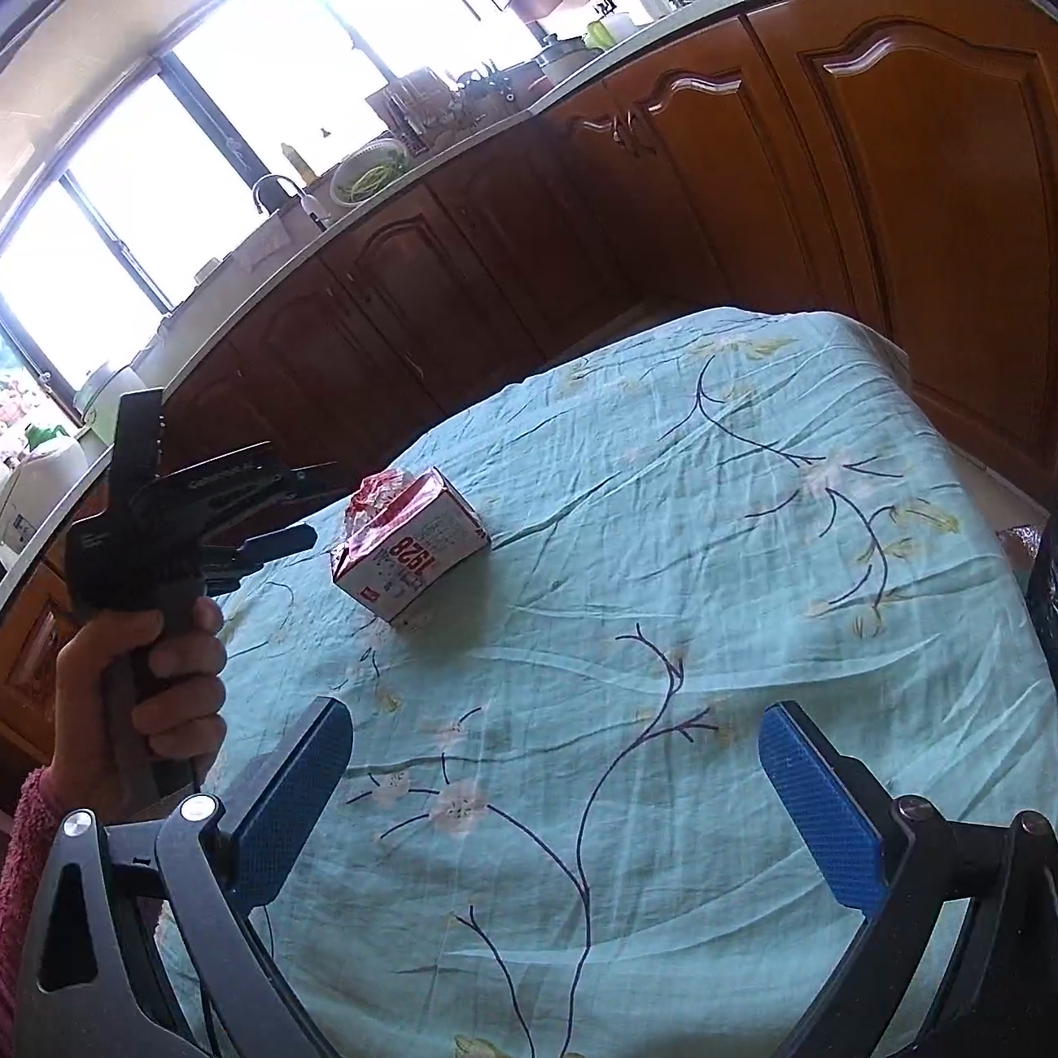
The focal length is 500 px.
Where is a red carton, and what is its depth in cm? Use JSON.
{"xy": [426, 531], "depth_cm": 27.4}
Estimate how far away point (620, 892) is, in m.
0.138
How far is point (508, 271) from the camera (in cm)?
128.6
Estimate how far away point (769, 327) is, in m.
0.284
